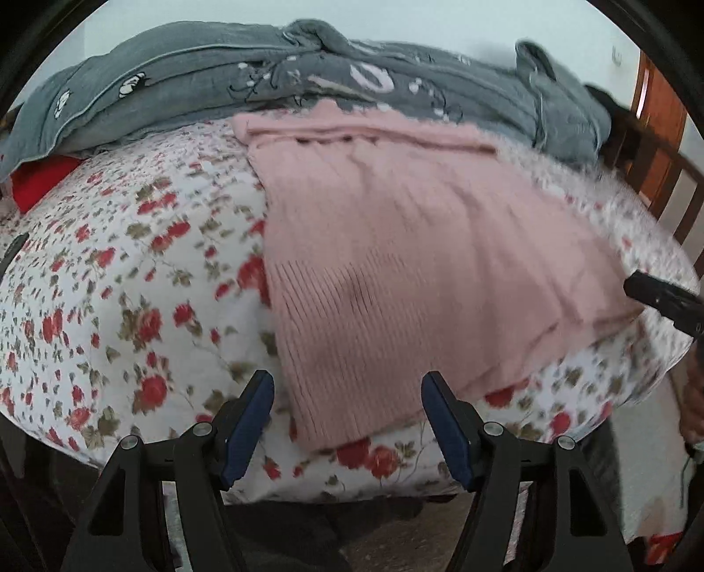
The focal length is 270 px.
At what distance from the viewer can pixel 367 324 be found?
0.454 feet

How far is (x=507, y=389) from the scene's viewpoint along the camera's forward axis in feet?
0.461

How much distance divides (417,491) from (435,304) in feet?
0.336

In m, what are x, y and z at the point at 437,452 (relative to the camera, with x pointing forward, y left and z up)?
(0.122, -0.047, -0.077)

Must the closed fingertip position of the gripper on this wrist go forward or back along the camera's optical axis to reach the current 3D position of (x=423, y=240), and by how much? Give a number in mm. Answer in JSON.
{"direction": "forward", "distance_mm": 34}

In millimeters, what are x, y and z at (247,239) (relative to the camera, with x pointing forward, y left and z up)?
(158, 62, 42)

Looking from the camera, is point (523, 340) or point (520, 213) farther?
point (520, 213)

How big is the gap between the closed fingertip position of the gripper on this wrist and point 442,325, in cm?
5.8

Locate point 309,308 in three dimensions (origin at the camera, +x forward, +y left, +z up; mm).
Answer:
(135, 19, -1)

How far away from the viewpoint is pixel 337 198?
18.5cm

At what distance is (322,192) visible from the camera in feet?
0.629

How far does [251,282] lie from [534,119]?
768mm

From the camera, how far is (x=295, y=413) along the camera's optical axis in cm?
12.4

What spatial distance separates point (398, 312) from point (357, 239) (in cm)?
5.2

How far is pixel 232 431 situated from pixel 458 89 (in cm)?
68.2

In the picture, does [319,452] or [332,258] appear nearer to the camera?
[319,452]

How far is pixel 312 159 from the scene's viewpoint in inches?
9.21

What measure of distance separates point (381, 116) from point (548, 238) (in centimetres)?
37.3

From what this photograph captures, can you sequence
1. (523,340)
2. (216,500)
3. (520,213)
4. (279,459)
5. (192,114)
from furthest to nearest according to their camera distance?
(192,114) > (520,213) > (523,340) > (279,459) > (216,500)

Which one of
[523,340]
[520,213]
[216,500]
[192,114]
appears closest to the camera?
[216,500]

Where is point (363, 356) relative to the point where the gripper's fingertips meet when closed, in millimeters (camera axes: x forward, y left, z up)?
(3, -8, 10)

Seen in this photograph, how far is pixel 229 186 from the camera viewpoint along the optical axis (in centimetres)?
20.1

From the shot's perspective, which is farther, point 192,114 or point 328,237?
point 192,114

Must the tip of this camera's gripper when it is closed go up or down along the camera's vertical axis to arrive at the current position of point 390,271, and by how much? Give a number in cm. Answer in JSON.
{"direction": "up", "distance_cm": 5.4}

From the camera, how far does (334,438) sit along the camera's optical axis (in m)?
0.122

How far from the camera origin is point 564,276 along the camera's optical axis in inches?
6.44

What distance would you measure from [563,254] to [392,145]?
0.214m
